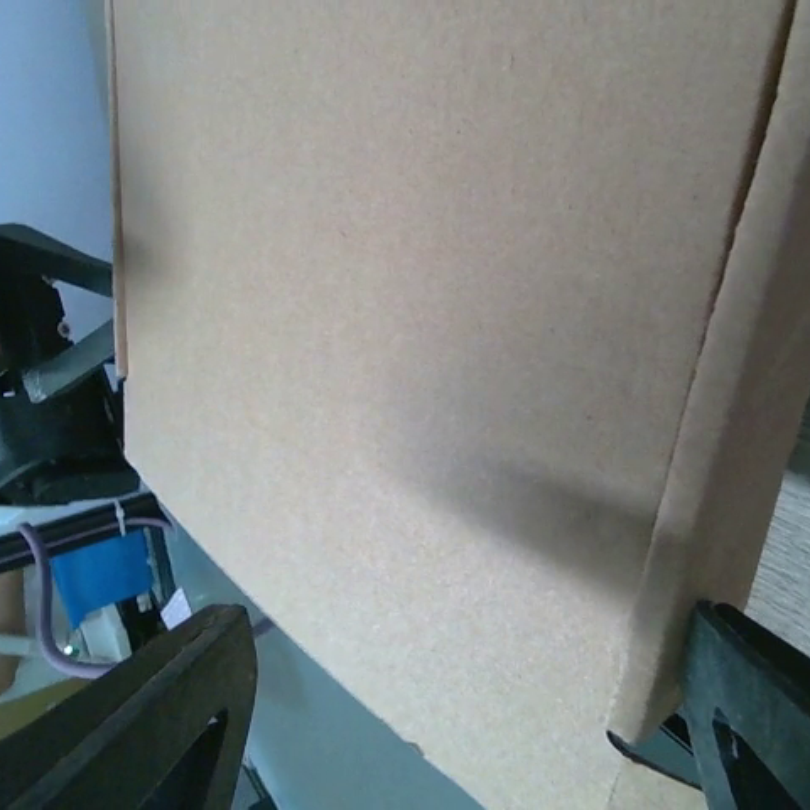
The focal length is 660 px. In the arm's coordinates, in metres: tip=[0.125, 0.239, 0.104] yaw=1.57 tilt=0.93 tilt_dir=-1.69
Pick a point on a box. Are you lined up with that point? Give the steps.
Box: at (478, 270)
Where the gripper would land if it went straight down: (535, 609)
Offset right in the picture ≈ -0.021 m
Offset up in the picture ≈ 0.050 m
Picture right, in the arm's axes = (cos(yaw), sin(yaw)) = (cos(1.57), sin(1.57)) = (0.001, 1.000)
Picture up, in the arm's axes = (-sin(yaw), cos(yaw)) = (-1.000, 0.001)
Move = offset right · picture right + offset up · picture up = -0.021 · (0.001, 1.000) + 0.050 · (-1.000, 0.001) = (-0.050, -0.021) m
Target = tip + move = (0.125, 0.239) + (-0.050, -0.021) = (0.075, 0.218) m
Distance to move = √((-0.050)² + (-0.021)²) = 0.054 m
Lined up (within 0.02 m)? 0.054 ≥ 0.02, so no
